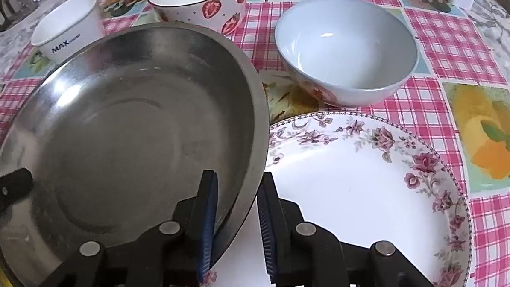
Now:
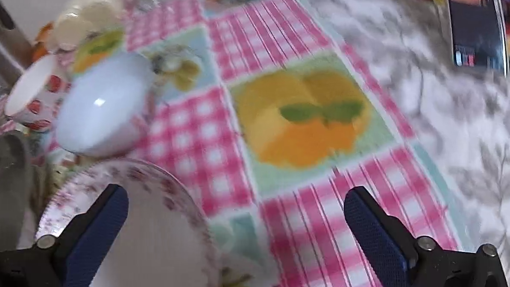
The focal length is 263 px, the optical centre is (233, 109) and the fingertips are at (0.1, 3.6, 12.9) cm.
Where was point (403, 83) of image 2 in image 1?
out of view
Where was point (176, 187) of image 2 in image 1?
[437, 166]
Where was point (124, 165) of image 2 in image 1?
[371, 124]
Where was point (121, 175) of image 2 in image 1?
[364, 134]
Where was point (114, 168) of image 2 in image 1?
[355, 123]
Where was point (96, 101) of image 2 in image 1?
[324, 33]
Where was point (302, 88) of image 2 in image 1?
[492, 111]
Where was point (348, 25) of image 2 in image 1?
out of view
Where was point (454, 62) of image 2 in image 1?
out of view
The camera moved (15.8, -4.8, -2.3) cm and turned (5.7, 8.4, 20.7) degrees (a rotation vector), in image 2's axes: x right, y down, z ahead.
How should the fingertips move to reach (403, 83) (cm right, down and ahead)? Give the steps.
Match in image 1: out of view, so can't triangulate
Depth by eye ≈ 19.7 cm
Right of the camera ≈ 15.0 cm
Down from the camera ≈ -2.3 cm
Offset = (right, down, depth) - fingertips = (15.0, -2.3, 19.7) - (0.1, 3.6, 12.9) = (14.9, -5.9, 6.8) cm
Between the fingers? no
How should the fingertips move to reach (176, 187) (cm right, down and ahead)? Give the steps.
Match in image 1: (437, 166)
Lens distortion: too large to triangulate
Depth by eye ≈ 17.1 cm
Right of the camera ≈ -3.9 cm
Down from the camera ≈ 5.3 cm
Offset = (right, down, depth) - fingertips = (-3.9, 5.3, 17.1) - (0.1, 3.6, 12.9) = (-4.0, 1.7, 4.2) cm
Between the fingers? no
